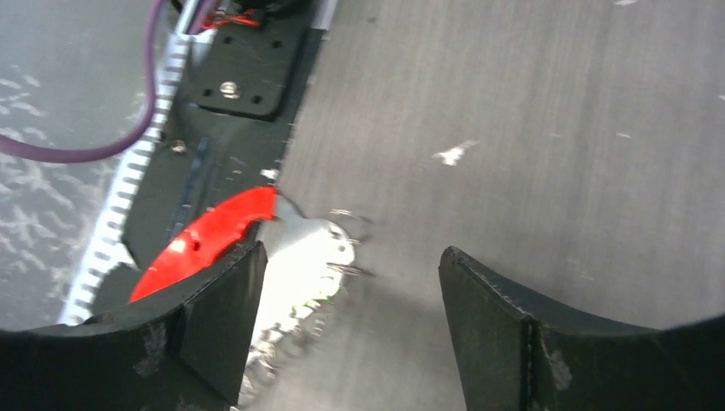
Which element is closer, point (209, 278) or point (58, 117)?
point (209, 278)

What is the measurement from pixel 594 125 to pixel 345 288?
15.4 cm

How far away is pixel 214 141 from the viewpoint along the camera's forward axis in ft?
0.81

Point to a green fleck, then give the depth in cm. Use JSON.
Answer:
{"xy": [318, 298], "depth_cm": 20.6}

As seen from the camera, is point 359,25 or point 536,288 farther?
point 359,25

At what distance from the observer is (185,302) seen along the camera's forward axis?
8.8cm

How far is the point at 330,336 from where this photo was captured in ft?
0.65

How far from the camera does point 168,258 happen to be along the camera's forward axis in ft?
0.75

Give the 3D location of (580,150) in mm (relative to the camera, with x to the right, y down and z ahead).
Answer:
(113, -30, 186)

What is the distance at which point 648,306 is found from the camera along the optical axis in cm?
16.3

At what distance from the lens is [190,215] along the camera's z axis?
9.45 inches

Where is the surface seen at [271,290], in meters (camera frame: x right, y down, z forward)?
(-0.050, 0.047, 0.214)

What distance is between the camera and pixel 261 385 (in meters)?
0.20

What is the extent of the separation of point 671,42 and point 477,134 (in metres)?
0.10

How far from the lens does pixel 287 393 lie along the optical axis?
0.652 feet

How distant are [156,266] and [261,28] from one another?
6.74 inches

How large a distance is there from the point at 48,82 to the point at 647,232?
43.7cm

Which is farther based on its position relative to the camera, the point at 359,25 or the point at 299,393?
the point at 359,25

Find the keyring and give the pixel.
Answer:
[303, 248]
